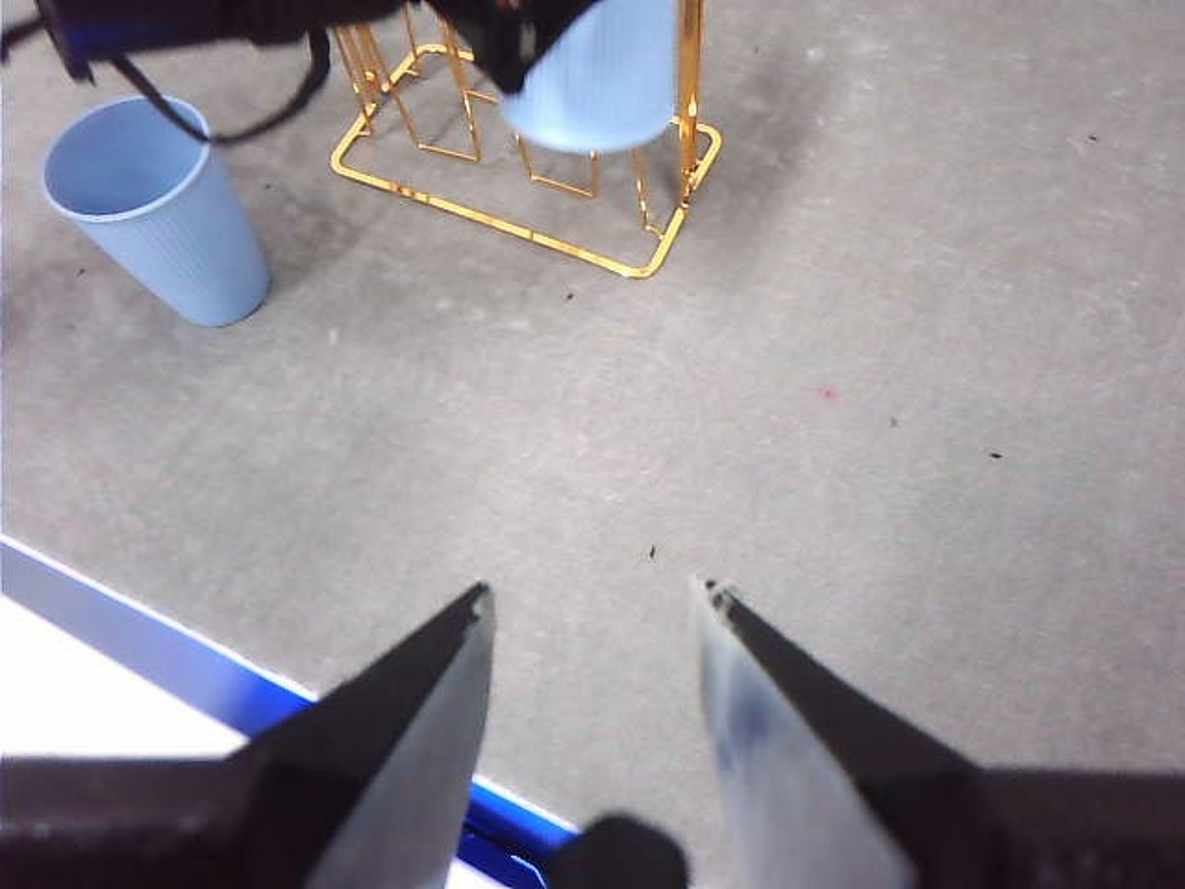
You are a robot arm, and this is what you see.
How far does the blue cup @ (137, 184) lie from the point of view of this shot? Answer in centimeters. ~45.3 centimeters
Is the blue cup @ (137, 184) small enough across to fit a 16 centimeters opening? yes
